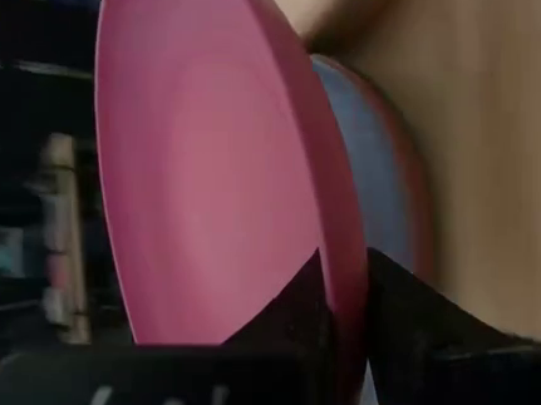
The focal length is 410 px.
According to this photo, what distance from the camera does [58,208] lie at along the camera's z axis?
95.69 inches

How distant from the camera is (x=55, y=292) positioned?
2.352 metres

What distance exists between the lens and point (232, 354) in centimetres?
3.6

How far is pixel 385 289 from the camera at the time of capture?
0.259ft

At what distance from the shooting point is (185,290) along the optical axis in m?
0.221

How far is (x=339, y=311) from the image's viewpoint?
0.076 metres

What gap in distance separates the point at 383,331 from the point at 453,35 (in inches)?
12.91

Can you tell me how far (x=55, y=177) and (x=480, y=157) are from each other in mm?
2565

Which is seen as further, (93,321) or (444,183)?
(93,321)

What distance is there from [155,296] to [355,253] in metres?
0.169

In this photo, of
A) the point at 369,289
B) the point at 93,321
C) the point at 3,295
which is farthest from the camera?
the point at 3,295

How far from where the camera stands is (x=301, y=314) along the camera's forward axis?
69mm

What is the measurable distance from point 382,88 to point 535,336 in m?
0.261

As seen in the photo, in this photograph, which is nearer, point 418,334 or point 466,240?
point 418,334

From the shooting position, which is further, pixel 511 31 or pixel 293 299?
pixel 511 31

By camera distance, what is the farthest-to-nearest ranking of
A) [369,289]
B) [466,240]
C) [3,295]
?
[3,295] > [466,240] > [369,289]

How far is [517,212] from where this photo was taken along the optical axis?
28.9cm

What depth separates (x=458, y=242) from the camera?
334mm

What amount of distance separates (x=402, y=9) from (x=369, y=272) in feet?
1.190

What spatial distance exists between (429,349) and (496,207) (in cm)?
29.1

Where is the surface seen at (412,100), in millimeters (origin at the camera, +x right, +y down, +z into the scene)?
(133, -96, 369)

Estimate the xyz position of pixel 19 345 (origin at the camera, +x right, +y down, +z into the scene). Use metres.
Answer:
(-1.582, 0.909, 2.753)

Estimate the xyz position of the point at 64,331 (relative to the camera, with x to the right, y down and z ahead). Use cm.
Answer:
(-122.7, 77.7, 257.9)
